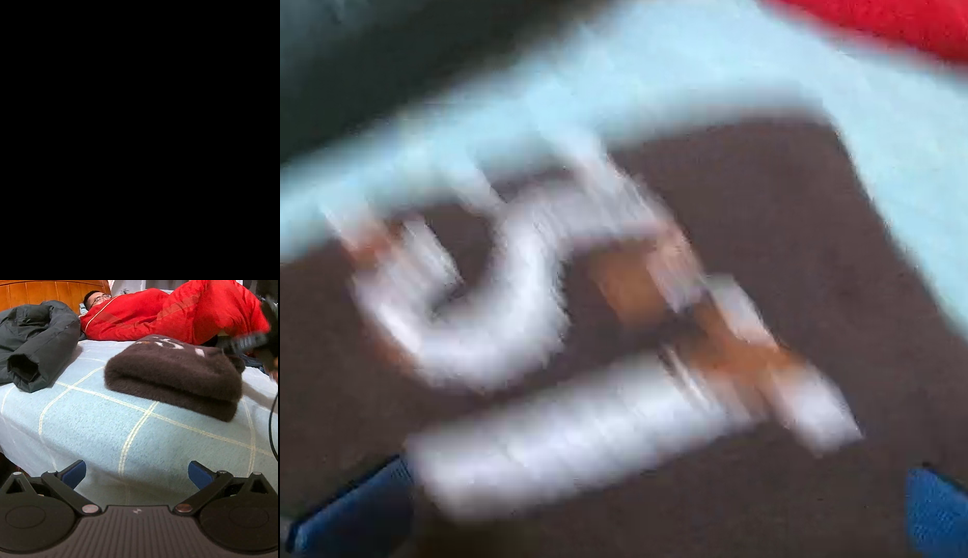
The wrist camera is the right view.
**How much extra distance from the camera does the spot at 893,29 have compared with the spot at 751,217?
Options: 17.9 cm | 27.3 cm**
27.3 cm

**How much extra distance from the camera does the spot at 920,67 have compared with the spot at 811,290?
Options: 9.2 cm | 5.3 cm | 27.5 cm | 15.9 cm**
27.5 cm

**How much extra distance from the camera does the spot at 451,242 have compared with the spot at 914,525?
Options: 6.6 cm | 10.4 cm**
10.4 cm

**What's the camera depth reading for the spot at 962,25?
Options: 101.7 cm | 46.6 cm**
46.6 cm

